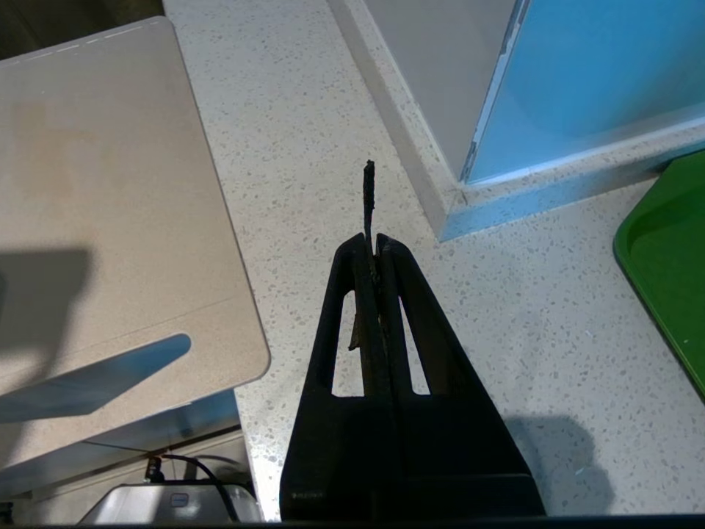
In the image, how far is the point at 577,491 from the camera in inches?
11.77

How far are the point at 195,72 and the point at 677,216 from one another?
1.423 feet

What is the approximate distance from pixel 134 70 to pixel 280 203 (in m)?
0.214

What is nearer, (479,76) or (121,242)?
(479,76)

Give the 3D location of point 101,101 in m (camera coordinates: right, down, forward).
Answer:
(-0.237, -0.154, 0.429)

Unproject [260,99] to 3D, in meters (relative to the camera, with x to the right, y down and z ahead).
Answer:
(-0.087, -0.153, 0.432)

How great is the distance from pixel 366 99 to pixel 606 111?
0.199 m

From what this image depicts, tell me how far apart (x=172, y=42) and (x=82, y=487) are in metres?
1.052

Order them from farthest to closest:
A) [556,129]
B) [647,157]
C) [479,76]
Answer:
[647,157] → [556,129] → [479,76]

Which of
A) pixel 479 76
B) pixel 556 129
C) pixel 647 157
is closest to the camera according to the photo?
pixel 479 76

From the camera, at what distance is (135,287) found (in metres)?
0.354

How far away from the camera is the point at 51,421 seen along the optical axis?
312 millimetres

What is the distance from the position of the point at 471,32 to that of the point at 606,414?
0.832 ft

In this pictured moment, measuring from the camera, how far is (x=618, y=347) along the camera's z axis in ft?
1.100

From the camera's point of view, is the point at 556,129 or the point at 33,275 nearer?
the point at 556,129

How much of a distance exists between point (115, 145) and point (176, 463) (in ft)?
2.926

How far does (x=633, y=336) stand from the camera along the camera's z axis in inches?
13.32

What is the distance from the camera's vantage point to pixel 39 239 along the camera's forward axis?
1.215ft

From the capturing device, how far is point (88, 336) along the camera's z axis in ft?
1.109

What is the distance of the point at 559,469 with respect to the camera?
30.4 centimetres

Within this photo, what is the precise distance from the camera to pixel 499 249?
1.203 feet

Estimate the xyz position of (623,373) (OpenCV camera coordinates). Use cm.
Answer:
(18.3, 7.4, 32.8)
